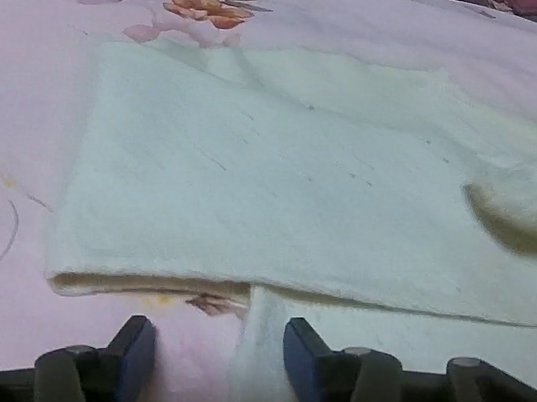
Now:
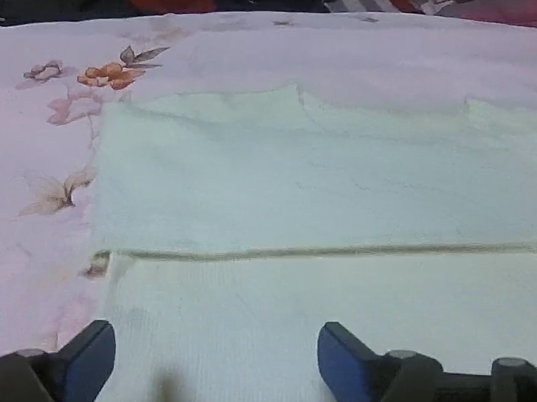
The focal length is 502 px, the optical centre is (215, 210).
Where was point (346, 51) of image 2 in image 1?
[474, 42]
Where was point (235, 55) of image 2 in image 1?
[356, 18]
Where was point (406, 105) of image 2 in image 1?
out of view
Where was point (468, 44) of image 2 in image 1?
out of view
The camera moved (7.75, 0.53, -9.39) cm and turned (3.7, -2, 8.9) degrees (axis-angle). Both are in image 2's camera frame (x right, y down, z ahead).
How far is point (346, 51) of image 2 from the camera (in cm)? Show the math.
Same point in image 1: (474, 42)
Lens distortion: too large to triangulate
Depth ≈ 45.0 cm
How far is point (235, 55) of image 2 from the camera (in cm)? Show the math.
Same point in image 1: (356, 18)
Lens distortion: too large to triangulate
Depth ≈ 44.3 cm
